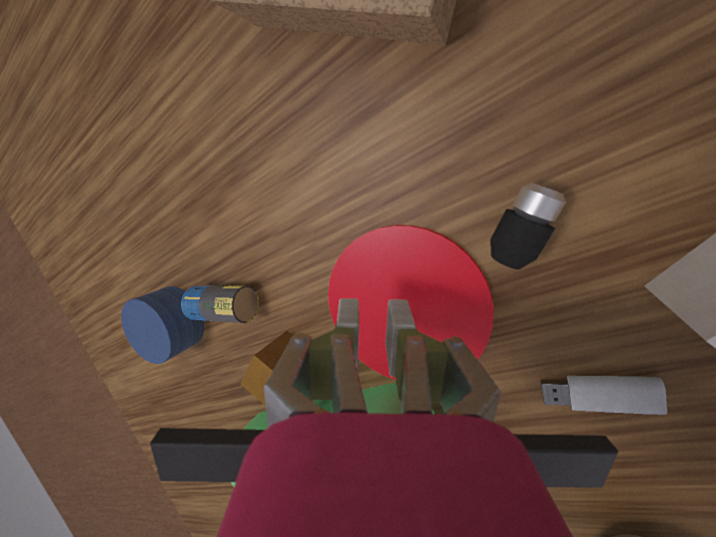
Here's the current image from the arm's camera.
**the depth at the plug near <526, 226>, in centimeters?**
13.6

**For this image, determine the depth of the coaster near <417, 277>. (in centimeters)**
18.1

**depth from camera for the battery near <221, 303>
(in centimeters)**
22.0

